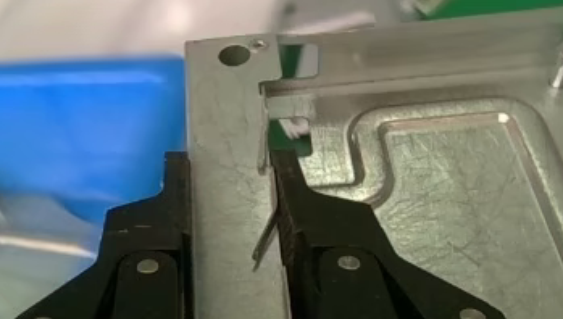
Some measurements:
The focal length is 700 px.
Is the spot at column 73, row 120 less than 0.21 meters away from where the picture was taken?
Nope
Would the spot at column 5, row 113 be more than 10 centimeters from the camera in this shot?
Yep
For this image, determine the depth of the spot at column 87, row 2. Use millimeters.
It's about 473 millimeters away.
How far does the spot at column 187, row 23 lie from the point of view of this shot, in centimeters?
Close to 42.1 centimeters.
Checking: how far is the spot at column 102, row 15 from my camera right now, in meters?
Somewhere near 0.456 meters.
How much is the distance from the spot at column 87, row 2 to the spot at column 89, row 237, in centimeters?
Roughly 21.5 centimeters in a straight line.
